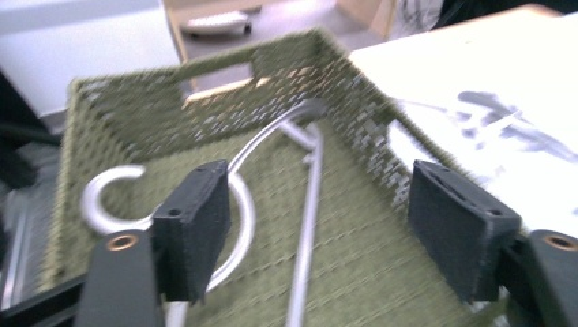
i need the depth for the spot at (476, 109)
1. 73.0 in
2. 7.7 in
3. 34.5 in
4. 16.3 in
4. 16.3 in
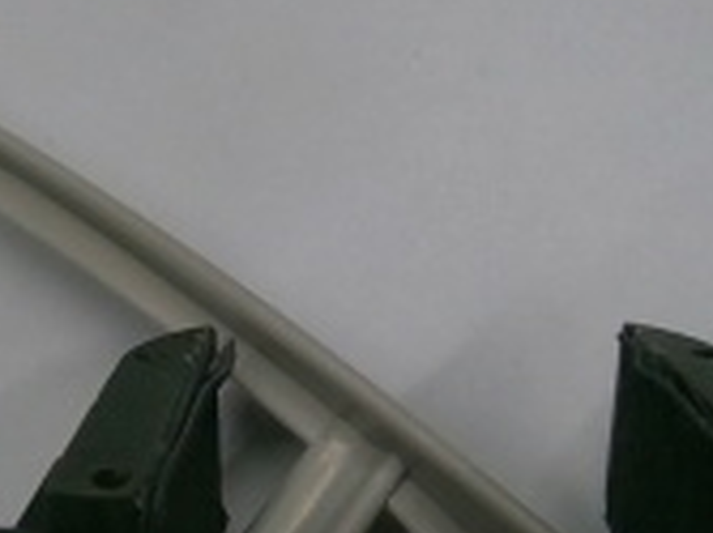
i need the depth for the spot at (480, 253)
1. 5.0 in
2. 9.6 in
1. 5.0 in
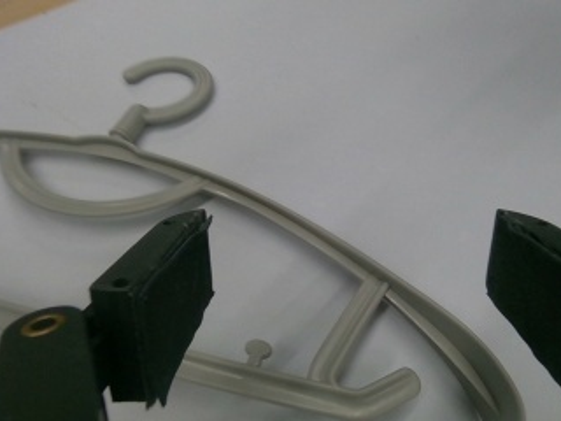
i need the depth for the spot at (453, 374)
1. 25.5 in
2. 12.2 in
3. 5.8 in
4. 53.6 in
3. 5.8 in
